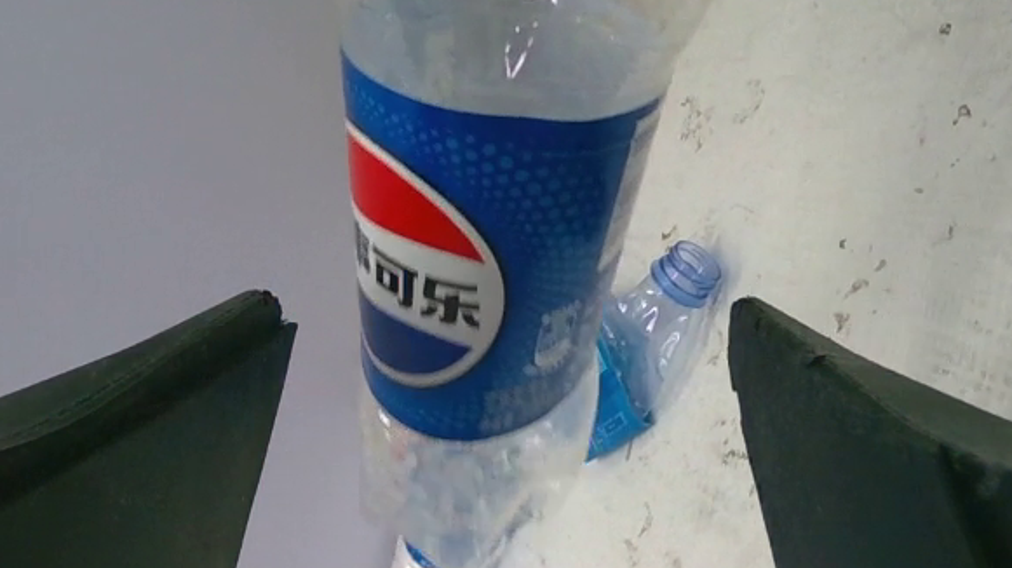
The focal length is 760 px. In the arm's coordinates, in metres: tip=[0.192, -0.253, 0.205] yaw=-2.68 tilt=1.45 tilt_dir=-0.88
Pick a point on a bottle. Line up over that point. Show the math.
Bottle: pixel (654, 328)
Where the gripper would land: (503, 309)
Offset right in the picture ≈ -0.204 m (measured parallel to the ground, though from here the point appears right of the landing spot)
Offset up in the picture ≈ 0.077 m (measured parallel to the ground, though from here the point appears below the landing spot)
Picture right, in the arm's axes = (cos(yaw), sin(yaw)) = (cos(-2.68), sin(-2.68)) = (-0.895, -0.445)
Picture up, in the arm's axes = (-sin(yaw), cos(yaw)) = (0.445, -0.895)
Move = offset right · picture right + offset up · picture up = -0.204 · (-0.895, -0.445) + 0.077 · (0.445, -0.895) = (0.217, 0.022) m
Target = tip + move = (0.192, -0.253) + (0.217, 0.022) = (0.409, -0.231) m
Length of the move = √(0.217² + 0.022²) = 0.218 m
Lined up before moving (within 0.02 m)? 0.218 ≥ 0.02, so no
